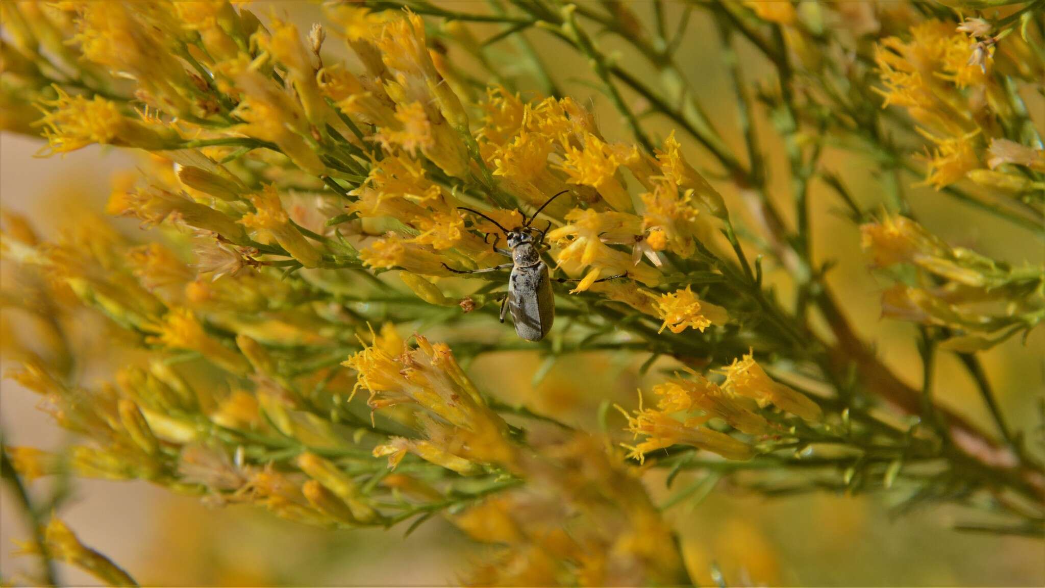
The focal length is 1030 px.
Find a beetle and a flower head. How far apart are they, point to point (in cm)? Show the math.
Beetle: pixel (525, 276), depth ≈ 9.3 cm
Flower head: pixel (680, 435), depth ≈ 9.1 cm
Gap in the image plane ≈ 2.0 cm
Depth gap = 9.3 − 9.1 = 0.2 cm
Distance = √(gap in the image plane² + depth gap²) = √(2.0² + 0.2²) = 2.0 cm
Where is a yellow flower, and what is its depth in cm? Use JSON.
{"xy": [422, 383], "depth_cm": 8.8}
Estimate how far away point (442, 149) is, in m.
0.084
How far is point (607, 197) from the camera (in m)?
0.087
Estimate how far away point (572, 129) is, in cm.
8.5
